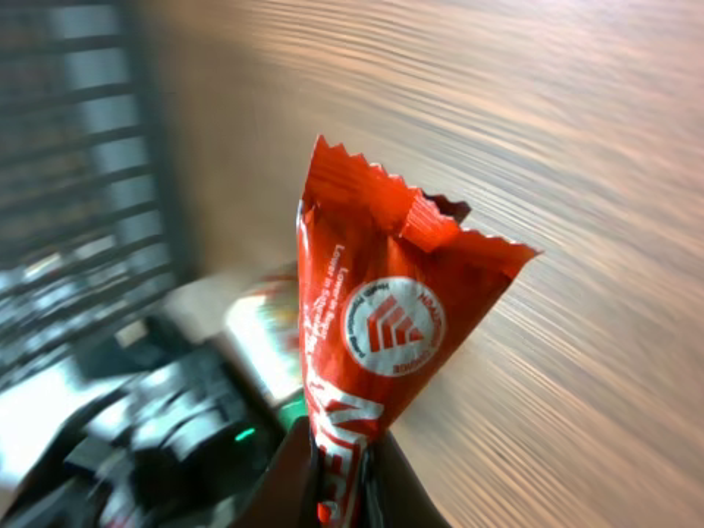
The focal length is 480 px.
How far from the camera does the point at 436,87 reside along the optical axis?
171 millimetres

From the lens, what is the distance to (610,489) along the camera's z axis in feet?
0.59

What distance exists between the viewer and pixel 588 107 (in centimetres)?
13.4

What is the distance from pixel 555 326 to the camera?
171 millimetres

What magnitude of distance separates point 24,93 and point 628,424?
421mm

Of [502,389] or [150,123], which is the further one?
[150,123]

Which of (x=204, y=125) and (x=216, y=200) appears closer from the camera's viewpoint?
(x=204, y=125)

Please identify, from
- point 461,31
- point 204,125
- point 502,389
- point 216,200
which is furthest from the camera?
point 216,200

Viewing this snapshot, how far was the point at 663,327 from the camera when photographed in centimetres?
14.2

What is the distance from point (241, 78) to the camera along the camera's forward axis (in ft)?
0.89

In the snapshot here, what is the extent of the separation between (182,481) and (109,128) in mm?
298

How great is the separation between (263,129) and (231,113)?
0.04 meters

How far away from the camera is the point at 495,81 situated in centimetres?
15.3

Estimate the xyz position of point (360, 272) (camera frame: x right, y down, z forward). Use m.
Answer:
(0.001, 0.001, 0.071)

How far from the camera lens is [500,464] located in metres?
0.22

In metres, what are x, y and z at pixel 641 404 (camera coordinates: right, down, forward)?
(0.095, 0.046, 0.157)

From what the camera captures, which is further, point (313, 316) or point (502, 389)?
point (502, 389)

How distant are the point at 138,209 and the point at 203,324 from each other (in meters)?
0.15

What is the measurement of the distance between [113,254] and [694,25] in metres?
0.45

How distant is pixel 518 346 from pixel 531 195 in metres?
0.06

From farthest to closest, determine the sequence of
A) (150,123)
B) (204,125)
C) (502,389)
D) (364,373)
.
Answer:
(150,123) → (204,125) → (502,389) → (364,373)

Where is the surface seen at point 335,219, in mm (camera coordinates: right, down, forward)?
(-3, -7, 74)

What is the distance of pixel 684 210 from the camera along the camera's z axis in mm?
126
